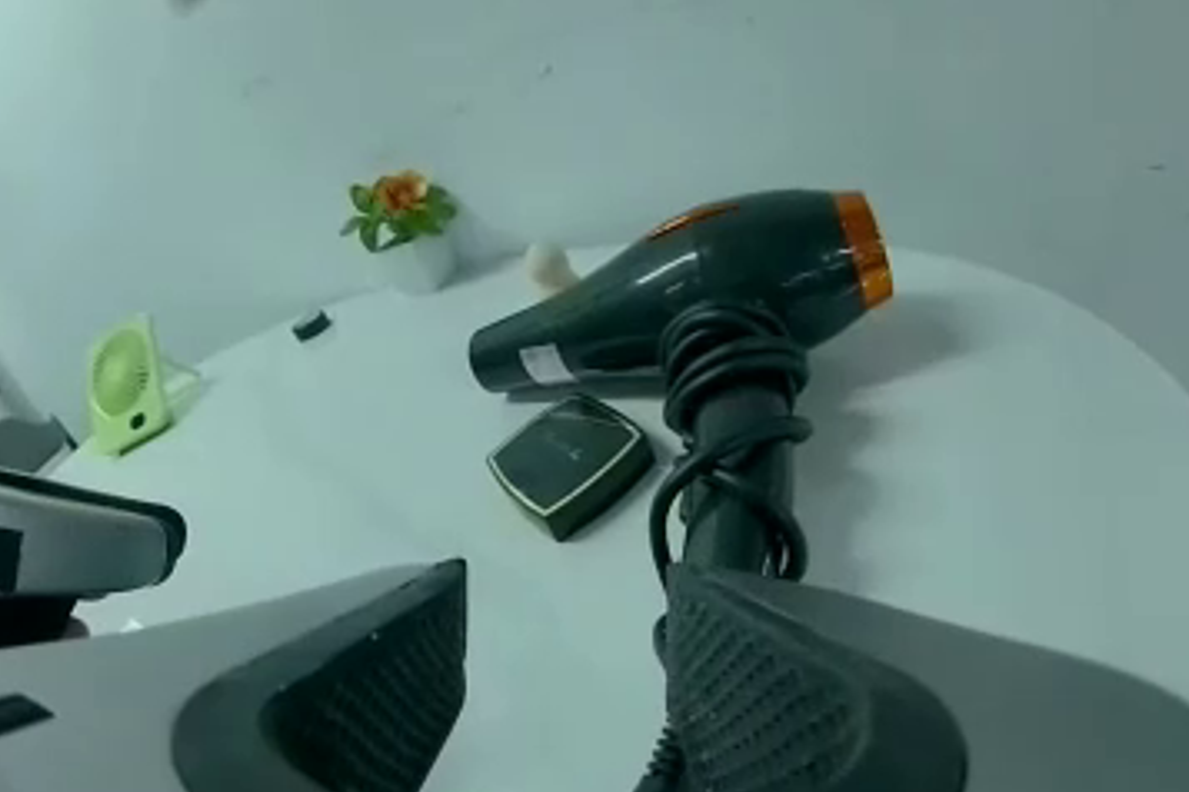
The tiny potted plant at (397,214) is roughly 0.136 m across.
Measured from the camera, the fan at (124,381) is 0.542 m away.
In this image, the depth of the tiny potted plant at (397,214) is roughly 0.514 m.
